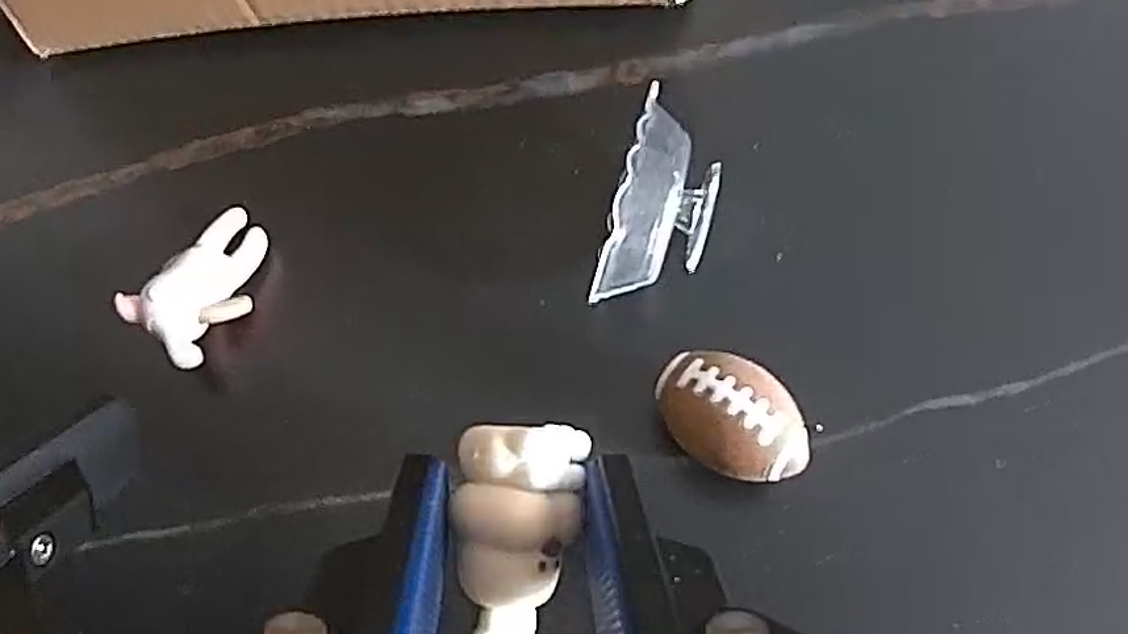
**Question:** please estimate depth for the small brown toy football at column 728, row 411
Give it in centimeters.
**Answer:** 13.5 centimeters

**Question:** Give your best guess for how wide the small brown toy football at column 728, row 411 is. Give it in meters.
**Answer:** 0.020 meters

